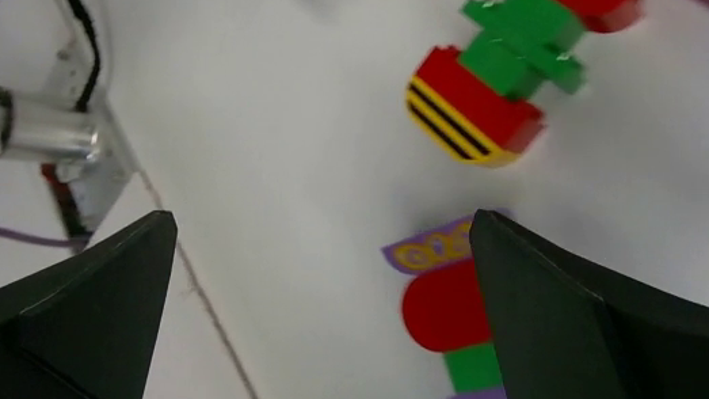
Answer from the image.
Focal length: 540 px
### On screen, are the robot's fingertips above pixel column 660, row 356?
Yes.

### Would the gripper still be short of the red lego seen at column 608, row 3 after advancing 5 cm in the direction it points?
Yes.

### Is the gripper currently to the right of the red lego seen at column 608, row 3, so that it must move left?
No.

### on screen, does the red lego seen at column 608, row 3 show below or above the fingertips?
Above.

